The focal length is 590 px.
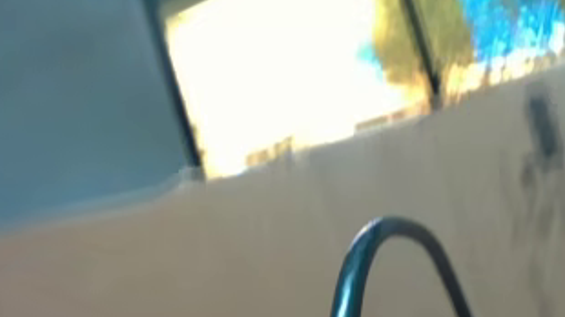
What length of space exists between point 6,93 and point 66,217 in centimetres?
246.1

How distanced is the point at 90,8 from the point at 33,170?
0.856 metres

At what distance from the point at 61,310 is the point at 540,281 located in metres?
0.662

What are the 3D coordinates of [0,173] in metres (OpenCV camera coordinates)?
(-1.396, 0.076, 3.127)

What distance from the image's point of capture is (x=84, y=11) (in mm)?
2793

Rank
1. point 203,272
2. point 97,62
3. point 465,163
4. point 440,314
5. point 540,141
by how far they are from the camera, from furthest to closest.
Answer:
point 97,62 > point 203,272 > point 440,314 > point 465,163 > point 540,141

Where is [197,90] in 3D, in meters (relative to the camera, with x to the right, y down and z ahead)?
(-0.364, -0.303, 2.666)

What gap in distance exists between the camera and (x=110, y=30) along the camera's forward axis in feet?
9.014

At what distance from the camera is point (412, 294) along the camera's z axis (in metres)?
0.590

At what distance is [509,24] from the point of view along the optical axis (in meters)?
2.074

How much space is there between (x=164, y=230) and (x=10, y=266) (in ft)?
1.077

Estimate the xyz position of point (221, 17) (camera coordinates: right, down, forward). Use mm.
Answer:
(-253, -605, 2565)

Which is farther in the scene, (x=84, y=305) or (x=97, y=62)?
(x=97, y=62)

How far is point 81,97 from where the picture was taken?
9.390 feet

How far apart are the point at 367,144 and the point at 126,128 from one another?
233.3cm

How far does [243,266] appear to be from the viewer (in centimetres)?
69.4

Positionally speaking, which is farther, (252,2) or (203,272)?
(252,2)

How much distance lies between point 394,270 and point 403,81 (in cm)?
175.9

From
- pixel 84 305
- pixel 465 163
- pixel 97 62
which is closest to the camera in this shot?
pixel 465 163

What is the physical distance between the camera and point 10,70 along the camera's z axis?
301.5cm

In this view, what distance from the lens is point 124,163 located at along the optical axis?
9.226ft

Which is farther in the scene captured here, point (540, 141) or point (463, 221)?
point (463, 221)

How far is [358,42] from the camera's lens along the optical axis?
7.621ft
